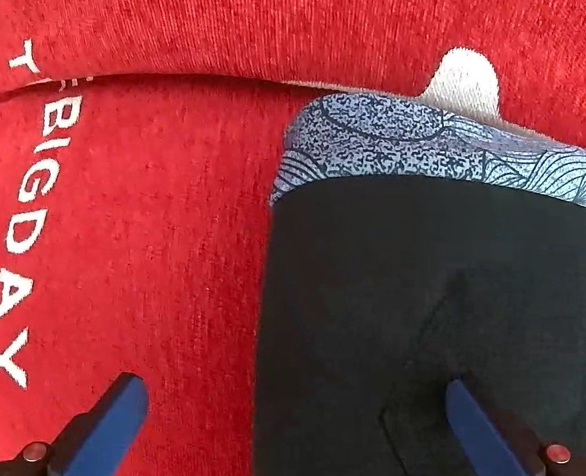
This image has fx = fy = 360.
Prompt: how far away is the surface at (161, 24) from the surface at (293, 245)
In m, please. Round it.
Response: About 0.15 m

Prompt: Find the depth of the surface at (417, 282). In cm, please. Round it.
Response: About 13 cm

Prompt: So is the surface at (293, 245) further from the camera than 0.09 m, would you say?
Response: Yep

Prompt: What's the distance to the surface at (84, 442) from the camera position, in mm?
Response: About 70 mm

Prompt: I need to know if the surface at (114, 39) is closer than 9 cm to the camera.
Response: Nope

